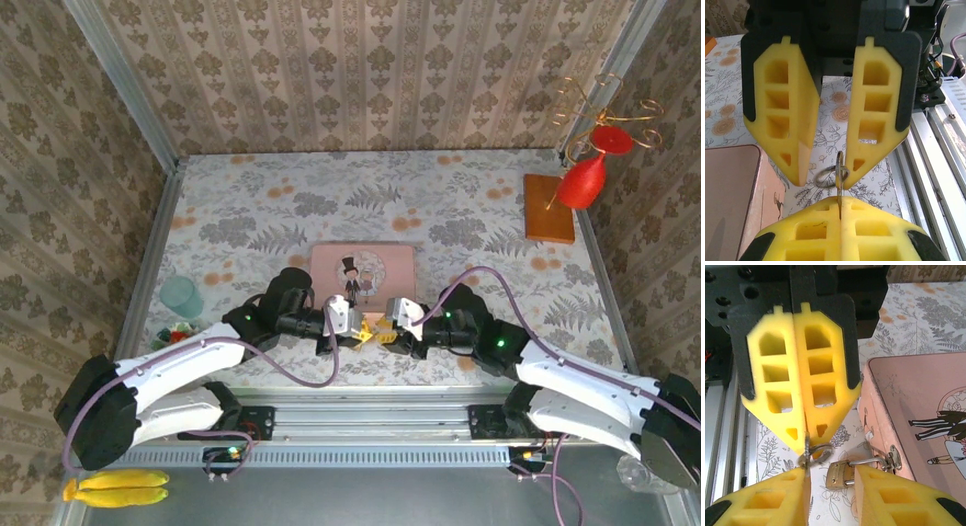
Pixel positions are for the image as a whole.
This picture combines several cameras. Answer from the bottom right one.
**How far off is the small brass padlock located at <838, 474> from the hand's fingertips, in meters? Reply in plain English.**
Right now, the small brass padlock located at <838, 474> is 0.143 m from the gripper tips.

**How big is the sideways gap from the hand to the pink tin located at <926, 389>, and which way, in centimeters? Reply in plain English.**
The TCP must translate sideways to align with the pink tin located at <926, 389>, by 10.2 cm right.

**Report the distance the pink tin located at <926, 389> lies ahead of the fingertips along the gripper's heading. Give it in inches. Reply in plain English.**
Along the tool axis, the pink tin located at <926, 389> sits beyond the tool tip by 5.4 in.

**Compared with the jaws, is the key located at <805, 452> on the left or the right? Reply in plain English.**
The side of the gripper that the key located at <805, 452> is on is the left.

